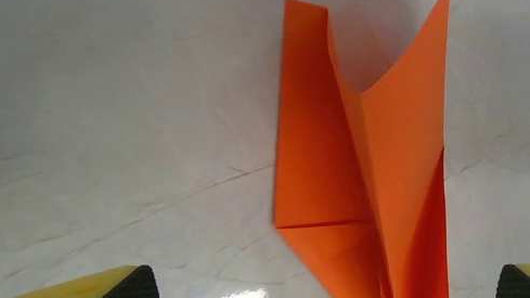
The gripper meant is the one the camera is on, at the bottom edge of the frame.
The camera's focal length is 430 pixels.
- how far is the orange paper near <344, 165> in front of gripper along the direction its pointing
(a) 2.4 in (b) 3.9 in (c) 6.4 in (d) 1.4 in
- b
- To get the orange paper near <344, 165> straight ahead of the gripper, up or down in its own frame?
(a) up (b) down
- b
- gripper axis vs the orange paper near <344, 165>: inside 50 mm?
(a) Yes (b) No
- a
